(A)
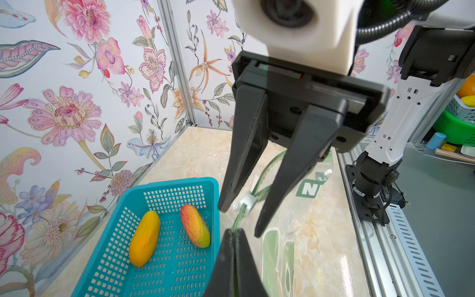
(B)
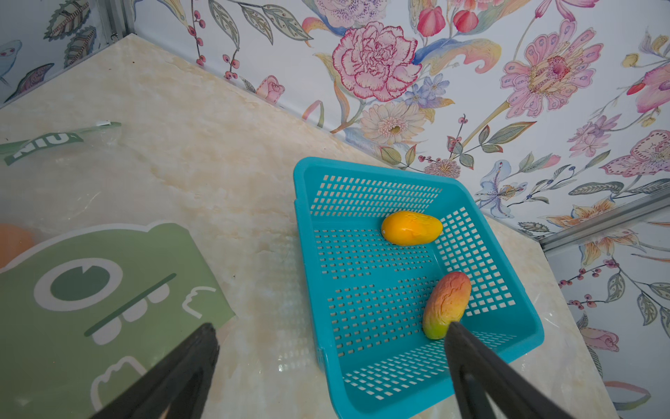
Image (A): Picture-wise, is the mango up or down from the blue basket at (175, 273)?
up
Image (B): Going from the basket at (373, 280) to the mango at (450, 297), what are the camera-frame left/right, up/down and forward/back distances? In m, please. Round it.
right by 0.11, then down by 0.02, then back by 0.01
